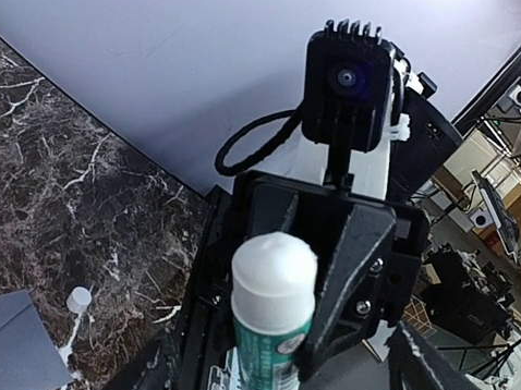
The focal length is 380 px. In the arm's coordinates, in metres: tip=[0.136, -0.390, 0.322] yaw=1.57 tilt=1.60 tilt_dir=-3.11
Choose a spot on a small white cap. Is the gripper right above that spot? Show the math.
Small white cap: pixel (80, 297)
Where the gripper would land: (286, 344)
Error right in the image ≈ -0.044 m
Error up in the image ≈ 0.191 m
Image right, in the arm's axes = (cos(yaw), sin(yaw)) = (cos(1.57), sin(1.57)) = (0.001, 1.000)
Image up, in the arm's axes = (-sin(yaw), cos(yaw)) = (-1.000, 0.001)
Move = error right * image right + error up * image up = -0.044 * (0.001, 1.000) + 0.191 * (-1.000, 0.001) = (-0.191, -0.044) m
New position = tip + move = (0.136, -0.390) + (-0.191, -0.044) = (-0.055, -0.434) m
Distance to move = sqrt((-0.191)^2 + (-0.044)^2) = 0.196 m
Lined up (within 0.02 m)? 0.196 >= 0.02, so no
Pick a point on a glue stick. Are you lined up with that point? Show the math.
Glue stick: pixel (273, 265)
Where the gripper would land: (286, 344)
Error right in the image ≈ -0.019 m
Error up in the image ≈ 0.004 m
Image right, in the arm's axes = (cos(yaw), sin(yaw)) = (cos(1.57), sin(1.57)) = (0.001, 1.000)
Image up, in the arm's axes = (-sin(yaw), cos(yaw)) = (-1.000, 0.001)
Move = error right * image right + error up * image up = -0.019 * (0.001, 1.000) + 0.004 * (-1.000, 0.001) = (-0.004, -0.019) m
New position = tip + move = (0.136, -0.390) + (-0.004, -0.019) = (0.132, -0.409) m
Distance to move = sqrt((-0.004)^2 + (-0.019)^2) = 0.019 m
Lined up (within 0.02 m)? 0.019 < 0.02, so yes
